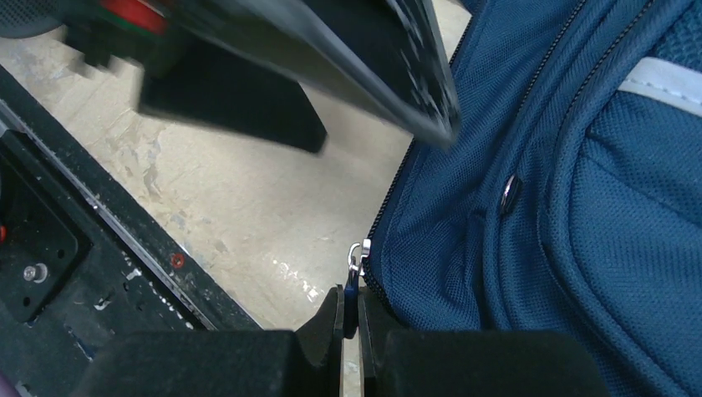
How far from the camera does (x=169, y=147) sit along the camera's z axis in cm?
24.6

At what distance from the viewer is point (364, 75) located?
0.085 metres

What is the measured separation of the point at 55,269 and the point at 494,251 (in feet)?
0.907

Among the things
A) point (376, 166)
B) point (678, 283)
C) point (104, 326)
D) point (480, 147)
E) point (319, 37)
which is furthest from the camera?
point (104, 326)

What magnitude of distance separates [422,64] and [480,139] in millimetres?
60

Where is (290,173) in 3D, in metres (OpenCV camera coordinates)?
(-0.036, -0.015, 0.219)

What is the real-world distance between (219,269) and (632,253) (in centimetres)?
20.6

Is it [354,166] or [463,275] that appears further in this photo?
[354,166]

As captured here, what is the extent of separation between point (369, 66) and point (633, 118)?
0.102 m

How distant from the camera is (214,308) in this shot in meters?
0.221

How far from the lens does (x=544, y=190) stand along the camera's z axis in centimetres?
13.1

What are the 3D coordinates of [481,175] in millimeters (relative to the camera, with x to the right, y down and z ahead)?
(55, -9, 151)

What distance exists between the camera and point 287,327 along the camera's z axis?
8.11 inches

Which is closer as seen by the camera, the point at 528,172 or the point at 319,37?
the point at 319,37

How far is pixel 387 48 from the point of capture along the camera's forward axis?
0.310 feet

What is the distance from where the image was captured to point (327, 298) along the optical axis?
0.122 metres

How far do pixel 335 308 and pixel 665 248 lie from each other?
11.2 centimetres

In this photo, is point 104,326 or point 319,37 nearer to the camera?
point 319,37

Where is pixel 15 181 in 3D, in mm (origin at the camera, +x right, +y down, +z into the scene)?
(-243, -12, 264)

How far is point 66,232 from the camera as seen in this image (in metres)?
0.246

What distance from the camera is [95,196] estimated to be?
0.844 ft

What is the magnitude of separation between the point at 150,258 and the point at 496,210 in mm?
215

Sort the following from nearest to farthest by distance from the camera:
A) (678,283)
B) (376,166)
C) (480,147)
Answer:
(678,283)
(480,147)
(376,166)
